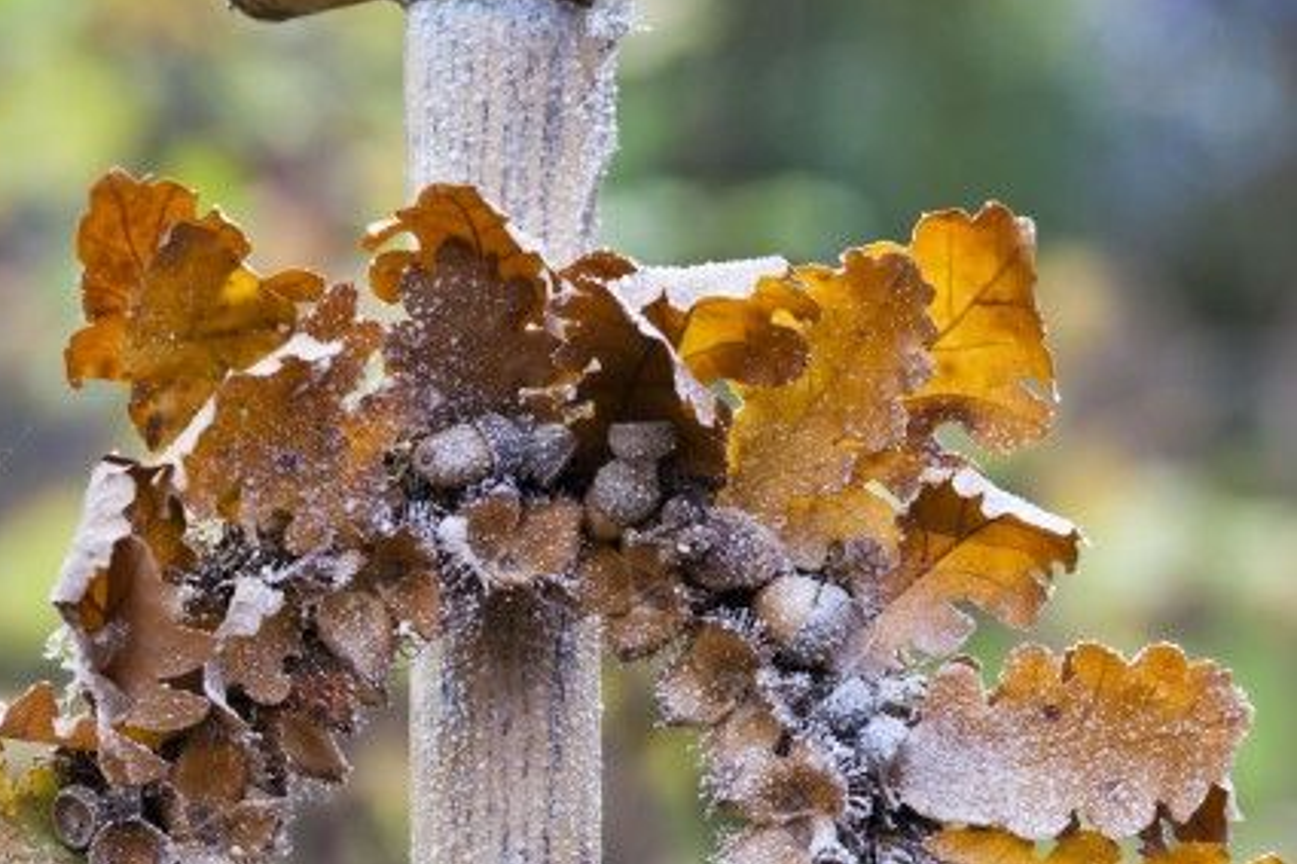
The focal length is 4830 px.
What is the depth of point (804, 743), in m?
0.93
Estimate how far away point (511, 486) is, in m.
0.94
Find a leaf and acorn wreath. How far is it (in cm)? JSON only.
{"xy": [810, 773], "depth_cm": 92.9}
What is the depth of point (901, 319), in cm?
93.2
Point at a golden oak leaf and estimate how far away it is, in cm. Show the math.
Pixel: (1072, 740)
Opposite edges: (898, 764), (1249, 715)
Size in the image = sqrt((1249 - 898)**2 + (764 - 715)**2) = 354 px
Actual size ~ 6.9 cm
Depth = focal length * actual size / size in the image = 4830 * 6.9 / 354 = 94.1 cm
